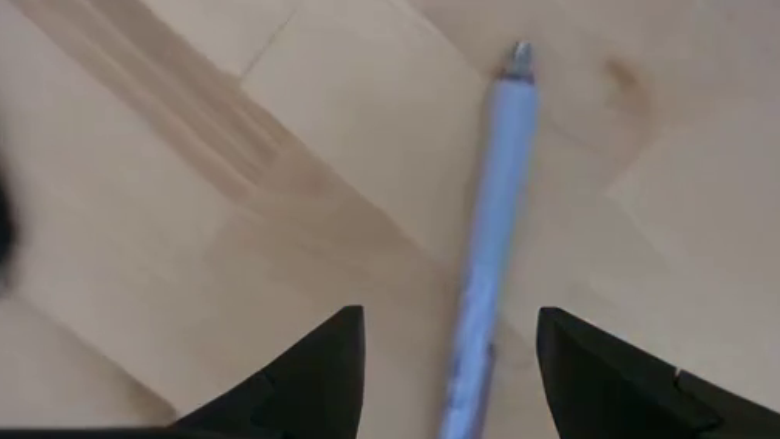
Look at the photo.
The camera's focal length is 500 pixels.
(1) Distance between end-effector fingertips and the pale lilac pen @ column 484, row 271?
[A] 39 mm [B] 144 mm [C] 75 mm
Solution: A
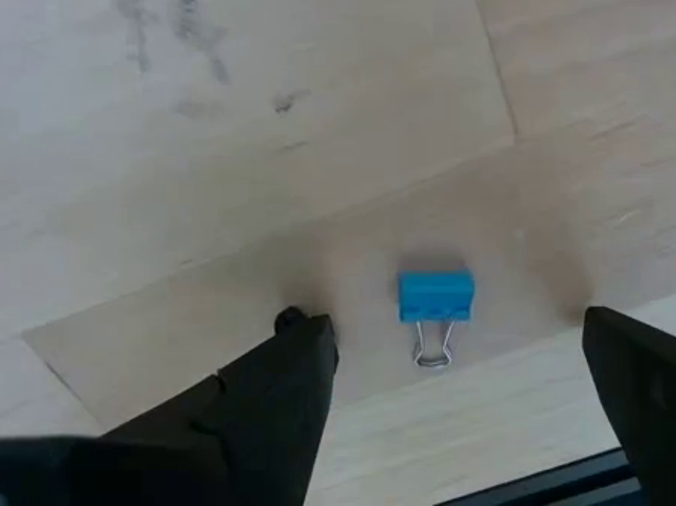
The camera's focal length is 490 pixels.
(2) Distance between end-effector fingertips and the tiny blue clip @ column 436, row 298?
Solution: 10 mm
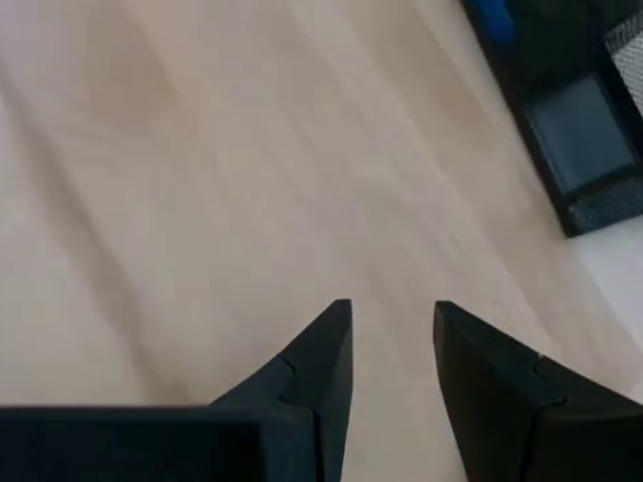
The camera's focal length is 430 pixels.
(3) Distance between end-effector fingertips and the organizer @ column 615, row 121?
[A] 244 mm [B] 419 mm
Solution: A
